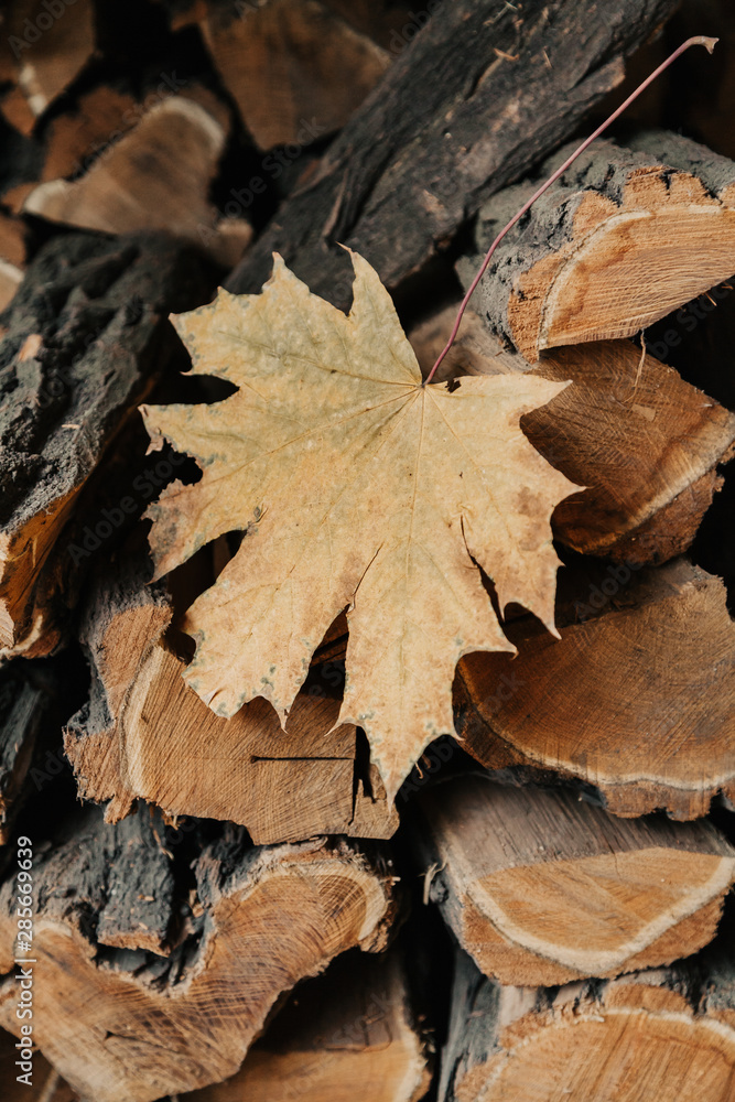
> Measure longest side of the leaf stem. [cm] Tell me briefly.
It comes to about 13.3 cm.
> how wide the leaf stem is, in cm? Tell me briefly.
I'd estimate 0.2 cm.
> Where along the depth axis is the split firewood piece at (204,743), counting from the camera, in cm? Tell me briefly.
The split firewood piece at (204,743) sits about 34.2 cm away.
